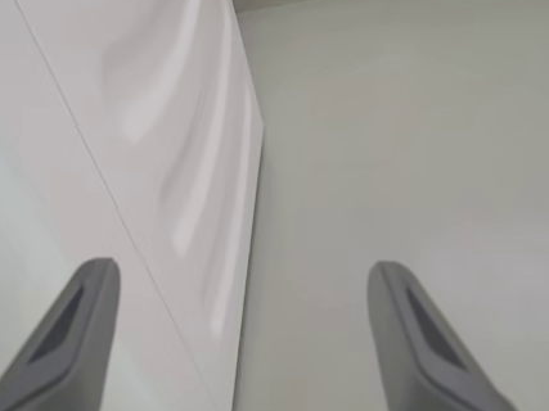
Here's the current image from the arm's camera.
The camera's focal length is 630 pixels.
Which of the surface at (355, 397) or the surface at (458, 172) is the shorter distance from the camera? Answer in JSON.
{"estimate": "surface at (355, 397)"}
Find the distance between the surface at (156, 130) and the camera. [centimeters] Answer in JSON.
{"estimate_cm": 40.8}
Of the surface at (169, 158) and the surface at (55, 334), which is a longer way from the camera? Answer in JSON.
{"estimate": "surface at (169, 158)"}
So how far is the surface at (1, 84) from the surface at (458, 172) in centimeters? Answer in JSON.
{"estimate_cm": 53.4}
